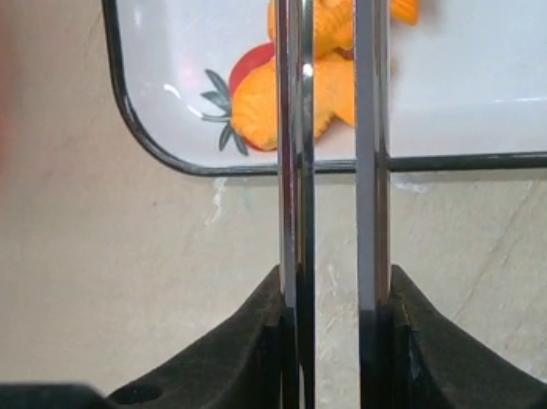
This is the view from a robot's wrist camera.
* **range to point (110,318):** 32.1 cm.
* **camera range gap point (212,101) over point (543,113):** 5.9 cm.
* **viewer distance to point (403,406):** 8.5 cm.
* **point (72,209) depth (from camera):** 31.9 cm.
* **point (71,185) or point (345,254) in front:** Point (345,254).
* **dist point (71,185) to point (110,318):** 6.9 cm.
